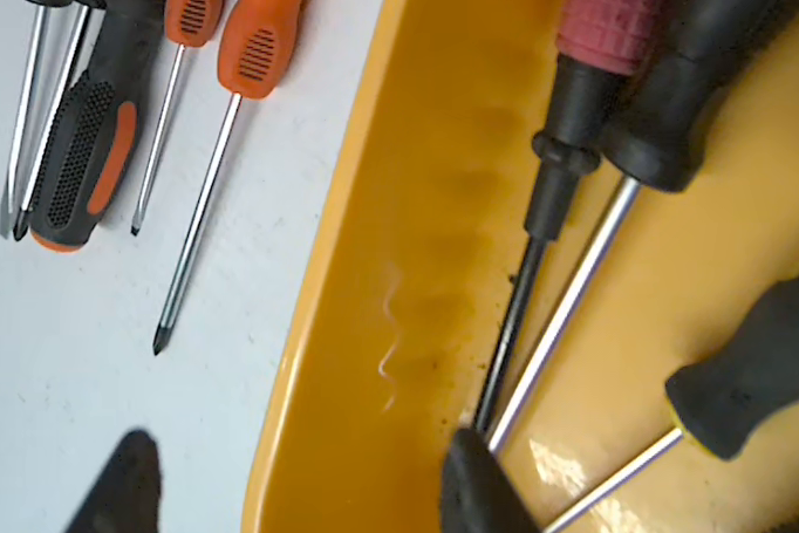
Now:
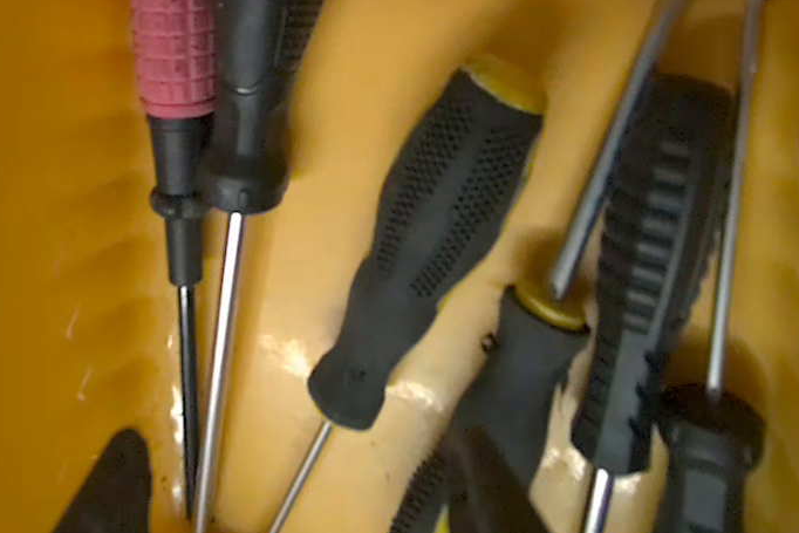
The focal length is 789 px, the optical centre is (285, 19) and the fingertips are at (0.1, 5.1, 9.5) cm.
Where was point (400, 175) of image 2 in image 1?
out of view
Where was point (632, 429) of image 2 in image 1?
out of view
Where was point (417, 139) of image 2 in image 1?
out of view
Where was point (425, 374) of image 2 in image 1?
out of view
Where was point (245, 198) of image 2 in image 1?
[657, 168]
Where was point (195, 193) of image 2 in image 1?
[589, 148]
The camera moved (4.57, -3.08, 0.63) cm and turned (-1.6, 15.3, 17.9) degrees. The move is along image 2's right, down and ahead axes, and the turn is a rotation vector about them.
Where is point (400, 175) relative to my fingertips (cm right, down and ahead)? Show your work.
In image 1: out of view, so can't triangulate
Estimated depth ≈ 15.7 cm
Right of the camera ≈ 2.3 cm
Down from the camera ≈ 2.9 cm
Offset = (right, down, depth) - fingertips = (2.3, 2.9, 15.7) - (0.1, 5.1, 9.5) = (2.2, -2.2, 6.2) cm
Between the fingers? no
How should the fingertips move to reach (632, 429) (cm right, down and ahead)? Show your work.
In image 1: out of view, so can't triangulate
Estimated depth ≈ 15.1 cm
Right of the camera ≈ 6.6 cm
Down from the camera ≈ 7.3 cm
Offset = (right, down, depth) - fingertips = (6.6, 7.3, 15.1) - (0.1, 5.1, 9.5) = (6.5, 2.2, 5.6) cm
Between the fingers? no
